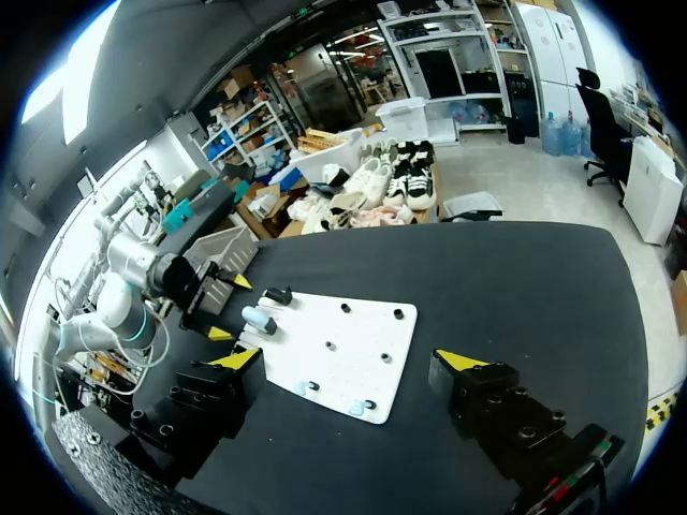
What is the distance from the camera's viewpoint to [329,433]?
22.1cm

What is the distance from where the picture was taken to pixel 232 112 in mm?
2801

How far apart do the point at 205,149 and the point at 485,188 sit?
5.115 metres

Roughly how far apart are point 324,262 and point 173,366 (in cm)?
48.9

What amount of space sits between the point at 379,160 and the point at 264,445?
3.634 ft

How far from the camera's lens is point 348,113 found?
3.780m

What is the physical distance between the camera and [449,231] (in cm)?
35.9

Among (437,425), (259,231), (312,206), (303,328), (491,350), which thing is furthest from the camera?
(259,231)

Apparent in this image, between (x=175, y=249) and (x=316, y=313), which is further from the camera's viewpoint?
(x=175, y=249)

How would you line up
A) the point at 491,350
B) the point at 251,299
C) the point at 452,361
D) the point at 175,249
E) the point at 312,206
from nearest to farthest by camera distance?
the point at 452,361 < the point at 491,350 < the point at 251,299 < the point at 312,206 < the point at 175,249

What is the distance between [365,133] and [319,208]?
1.019 metres

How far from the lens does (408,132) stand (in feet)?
3.794

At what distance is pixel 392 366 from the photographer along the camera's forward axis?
0.808 ft

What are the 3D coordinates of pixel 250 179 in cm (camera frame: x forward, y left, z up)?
(335.9, 164.6, 151.6)

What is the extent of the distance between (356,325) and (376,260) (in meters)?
0.126

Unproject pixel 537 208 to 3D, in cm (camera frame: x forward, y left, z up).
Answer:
(117.4, -136.9, 44.1)

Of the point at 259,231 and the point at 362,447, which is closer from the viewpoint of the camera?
the point at 362,447

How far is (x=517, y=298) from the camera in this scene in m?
0.233

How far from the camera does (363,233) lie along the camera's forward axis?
446mm

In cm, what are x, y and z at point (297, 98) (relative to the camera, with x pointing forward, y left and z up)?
(278.3, 80.1, 272.7)

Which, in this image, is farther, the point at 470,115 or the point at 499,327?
the point at 470,115

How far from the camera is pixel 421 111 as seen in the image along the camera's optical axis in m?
1.023

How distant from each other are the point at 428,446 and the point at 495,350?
13.2cm
